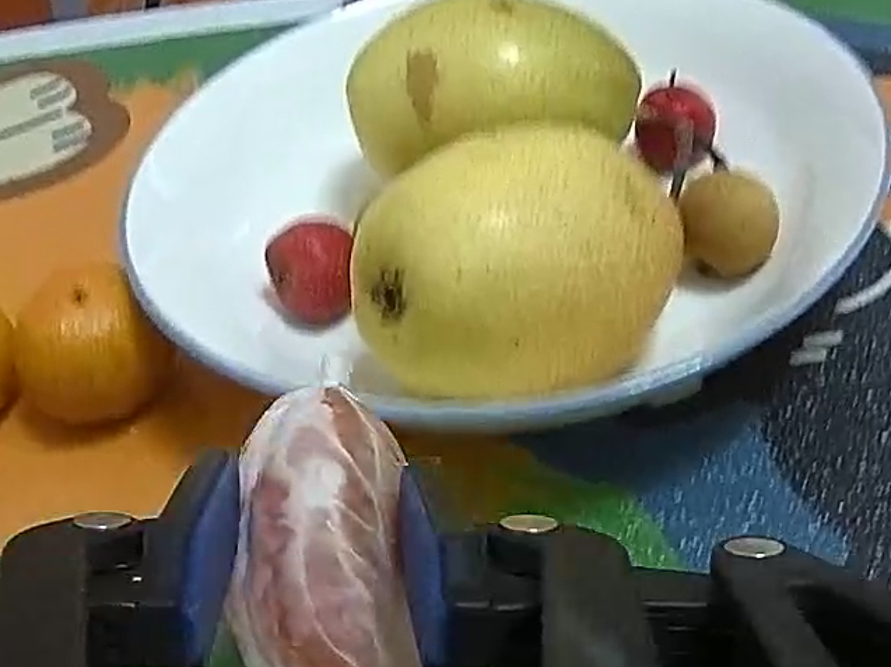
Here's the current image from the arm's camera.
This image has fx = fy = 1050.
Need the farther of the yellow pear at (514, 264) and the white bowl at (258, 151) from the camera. white bowl
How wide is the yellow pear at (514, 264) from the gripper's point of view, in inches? 2.8
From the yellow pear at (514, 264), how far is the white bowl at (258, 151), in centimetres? 13.8
